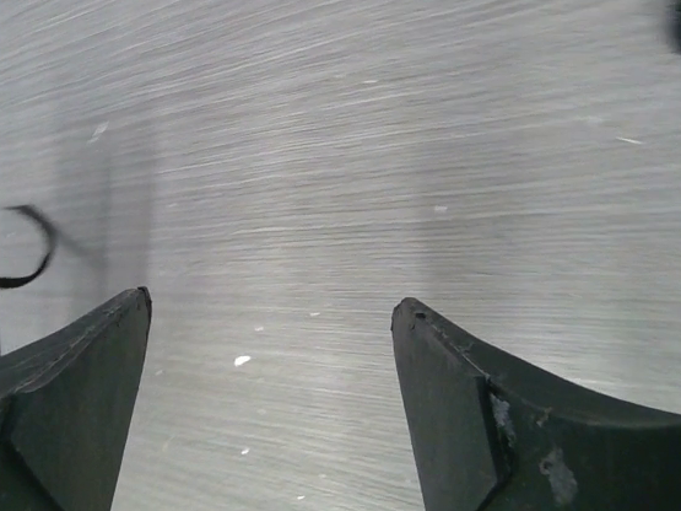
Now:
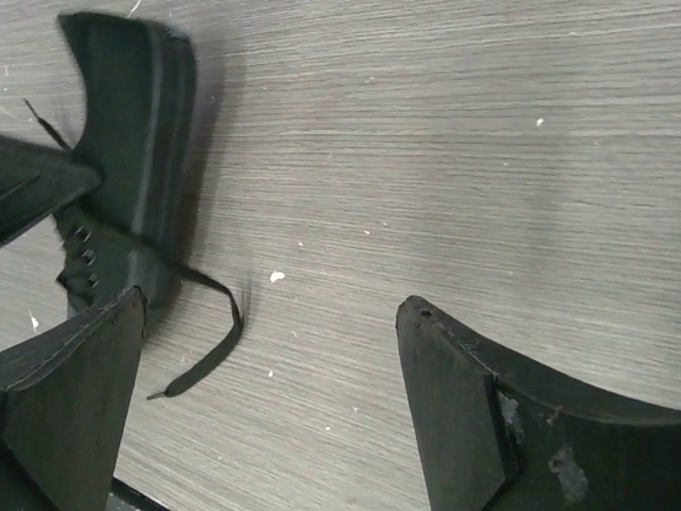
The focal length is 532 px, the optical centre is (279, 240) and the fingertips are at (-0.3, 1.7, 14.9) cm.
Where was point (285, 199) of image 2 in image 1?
[242, 290]
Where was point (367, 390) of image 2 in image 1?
[331, 456]
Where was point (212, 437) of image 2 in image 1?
out of view
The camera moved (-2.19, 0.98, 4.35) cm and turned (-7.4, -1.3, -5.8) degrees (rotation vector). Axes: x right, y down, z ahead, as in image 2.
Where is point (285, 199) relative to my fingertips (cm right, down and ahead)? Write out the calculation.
Match in image 1: (242, 290)
Lens distortion: small
Without the rotation = (242, 290) rotated by (7.4, 1.3, 5.8) degrees = (253, 218)
Shift in x = 253 - 285 = -32 px
Pixels from centre = 253 - 279 = -26 px
Depth = (focal length * move right - pixels from centre * move ahead) / shift = (532 * (-2.19) - (-26) * 4.35) / (-32) = (-1165.08 - (-113.1)) / (-32) = -1051.98 / (-32) = 32.9 cm
Right of the camera = (x - centre x) * depth / focal length = (285 - 279) * 32.9 / 532 = 0.4 cm
Down from the camera = (y - centre y) * depth / focal length = (199 - 240) * 32.9 / 532 = -2.5 cm
Offset = (right, down, depth) - fingertips = (0.4, -2.5, 32.9) - (-0.3, 1.7, 14.9) = (0.7, -4.2, 18.0) cm
If I closed now, would that point be between the fingertips? no
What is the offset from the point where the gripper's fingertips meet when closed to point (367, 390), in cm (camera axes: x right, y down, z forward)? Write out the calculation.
Match in image 1: (331, 456)
Lens distortion: small
Without the rotation = (331, 456) rotated by (7.4, 1.3, 5.8) degrees = (323, 384)
Shift in x = 323 - 367 = -44 px
Pixels from centre = 323 - 279 = 44 px
Depth = (focal length * move right - pixels from centre * move ahead) / shift = (532 * (-2.19) - 44 * 4.35) / (-44) = (-1165.08 - 191.4) / (-44) = -1356.48 / (-44) = 30.8 cm
Right of the camera = (x - centre x) * depth / focal length = (367 - 279) * 30.8 / 532 = 5.1 cm
Down from the camera = (y - centre y) * depth / focal length = (390 - 240) * 30.8 / 532 = 8.7 cm
Offset = (right, down, depth) - fingertips = (5.1, 8.7, 30.8) - (-0.3, 1.7, 14.9) = (5.4, 7.0, 15.9) cm
If I closed now, would that point be between the fingertips? no
